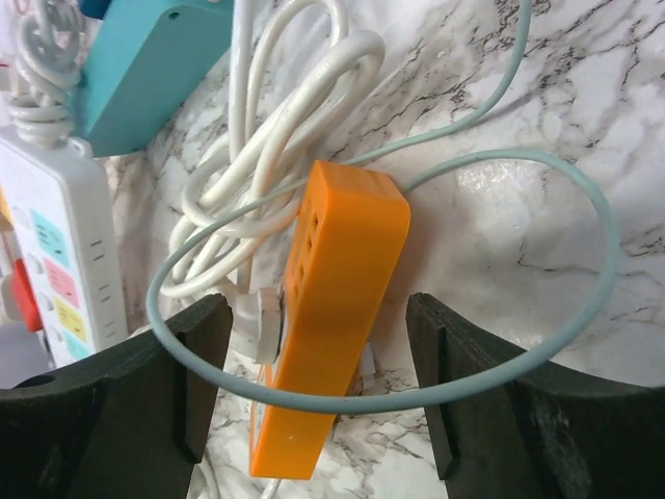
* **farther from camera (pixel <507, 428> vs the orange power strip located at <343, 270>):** The orange power strip located at <343, 270>.
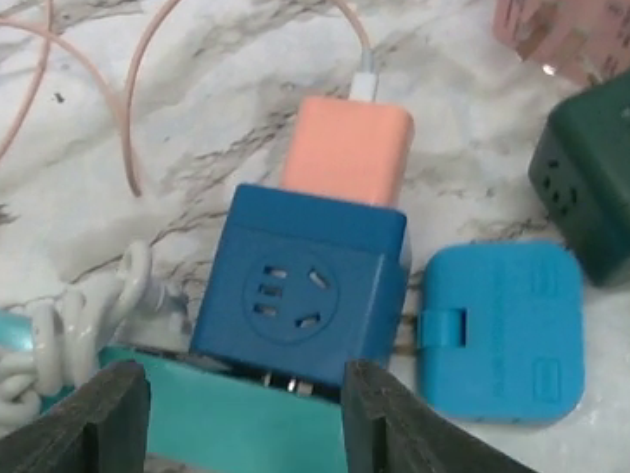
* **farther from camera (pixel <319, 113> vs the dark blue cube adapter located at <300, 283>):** Pixel <319, 113>.
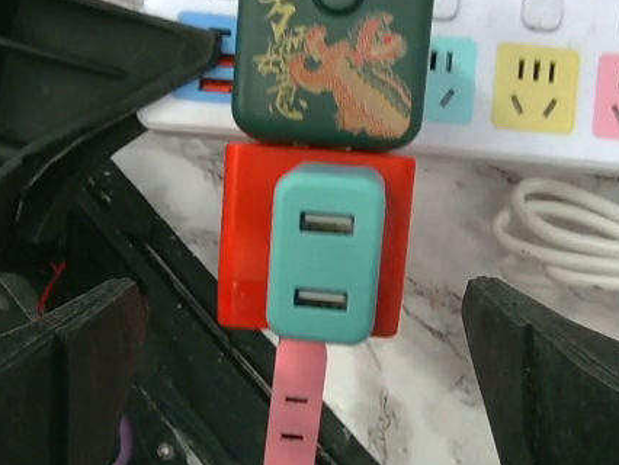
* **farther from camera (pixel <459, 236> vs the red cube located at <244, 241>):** Pixel <459, 236>.
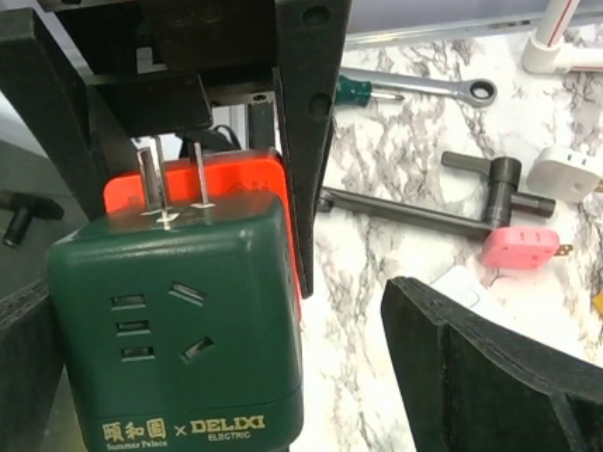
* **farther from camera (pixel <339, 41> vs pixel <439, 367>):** Pixel <339, 41>.
